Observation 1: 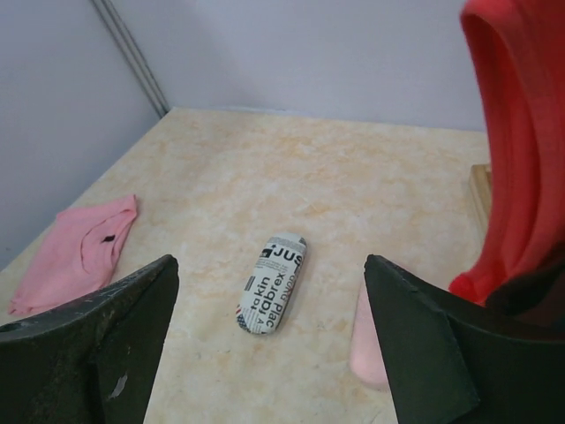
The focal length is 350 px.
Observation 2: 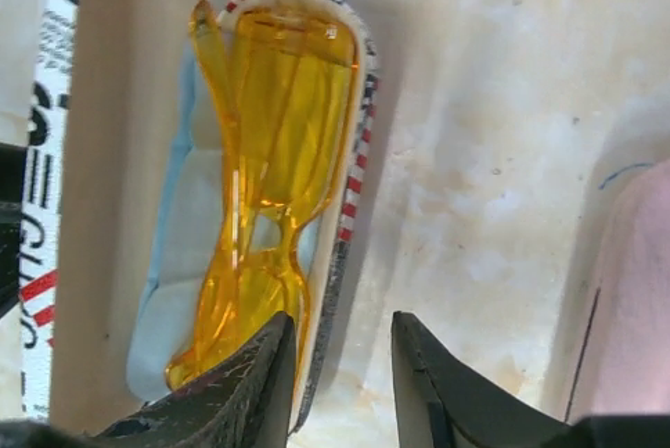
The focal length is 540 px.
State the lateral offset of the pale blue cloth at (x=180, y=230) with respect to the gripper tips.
0.057 m to the left.

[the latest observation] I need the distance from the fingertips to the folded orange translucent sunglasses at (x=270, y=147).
About 0.064 m.

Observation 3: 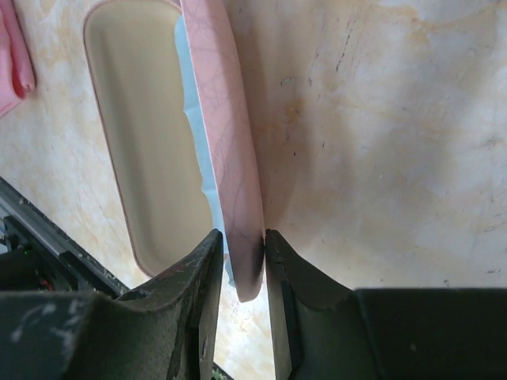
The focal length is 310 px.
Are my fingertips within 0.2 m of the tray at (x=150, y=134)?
Yes.

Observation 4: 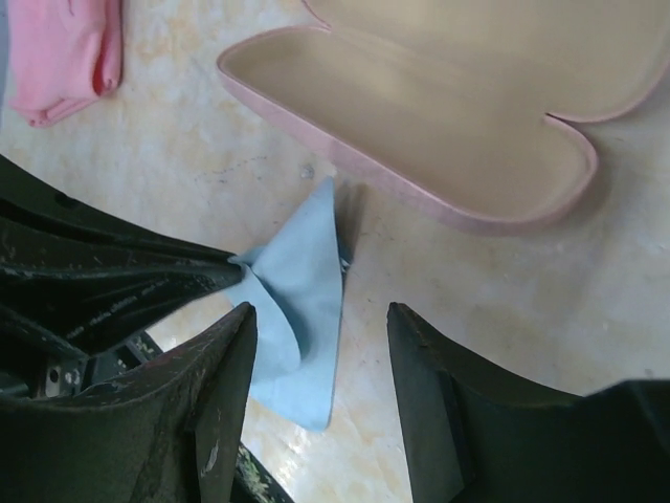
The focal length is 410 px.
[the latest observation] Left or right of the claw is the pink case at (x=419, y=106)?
Right.

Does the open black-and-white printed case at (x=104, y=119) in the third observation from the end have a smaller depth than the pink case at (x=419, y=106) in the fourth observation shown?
Yes.

